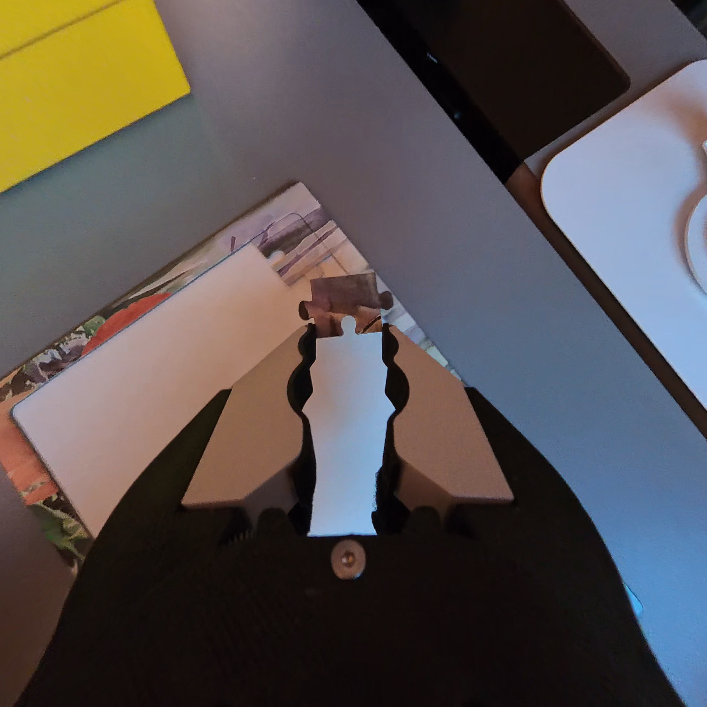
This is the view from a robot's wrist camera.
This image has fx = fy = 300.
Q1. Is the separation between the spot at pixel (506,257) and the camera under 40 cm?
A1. Yep.

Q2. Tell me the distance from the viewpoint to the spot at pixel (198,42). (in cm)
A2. 18.4 cm.

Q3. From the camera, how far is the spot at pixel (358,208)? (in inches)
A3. 6.9 in.

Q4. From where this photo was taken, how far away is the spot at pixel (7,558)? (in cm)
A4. 14.7 cm.

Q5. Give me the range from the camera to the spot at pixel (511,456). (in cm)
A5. 7.2 cm.

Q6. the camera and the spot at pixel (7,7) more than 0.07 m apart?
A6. Yep.

